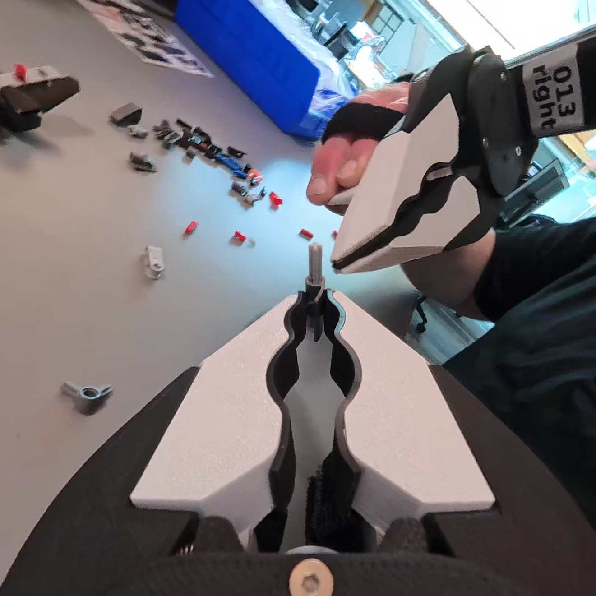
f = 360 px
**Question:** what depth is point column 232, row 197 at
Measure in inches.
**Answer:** Around 14.2 in

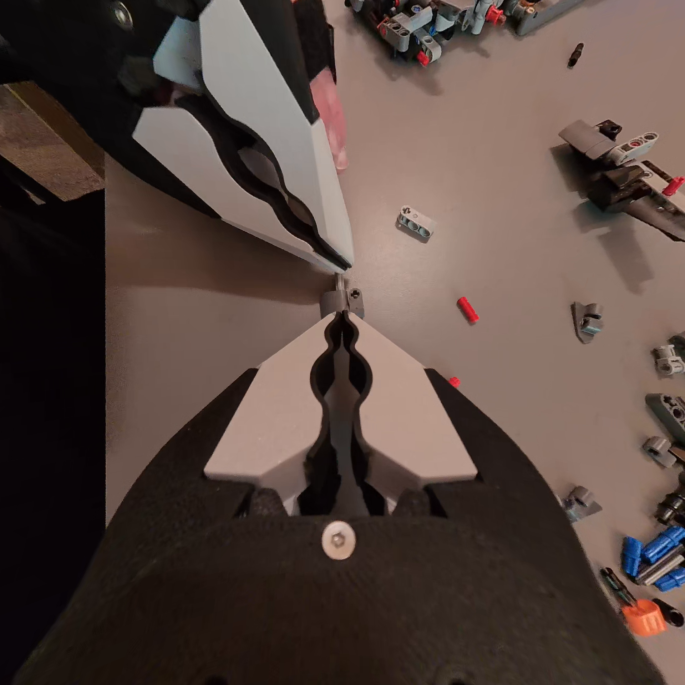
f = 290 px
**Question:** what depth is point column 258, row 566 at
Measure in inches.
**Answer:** Around 1.8 in

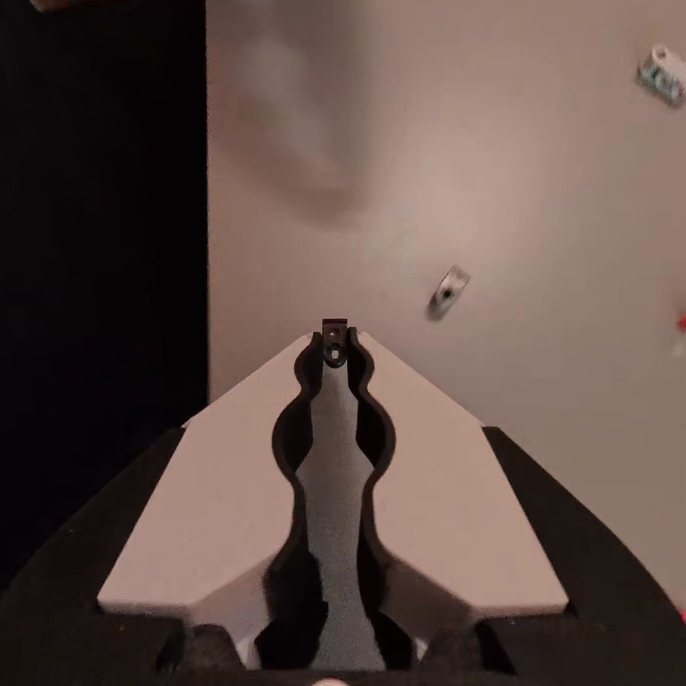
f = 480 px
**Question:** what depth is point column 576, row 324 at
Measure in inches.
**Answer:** Around 7.1 in

